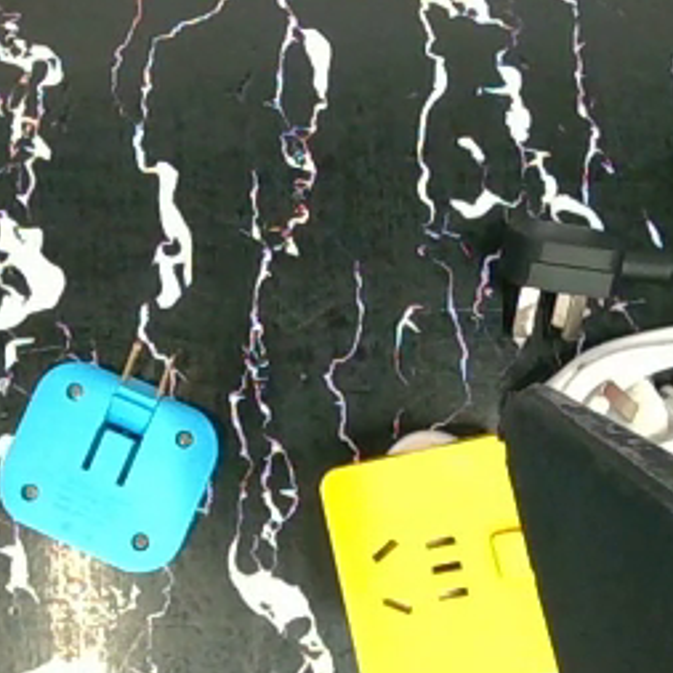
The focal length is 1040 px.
Prompt: To swap the yellow cube at pixel 440,578 and the blue cube at pixel 107,461, which way should someone at the camera slide the blue cube at pixel 107,461, right or left?
Response: right

Prompt: Suppose the blue cube at pixel 107,461 is to be moved into the yellow cube at pixel 440,578's column of the photo. Is the needed shift toward the right?
Response: yes

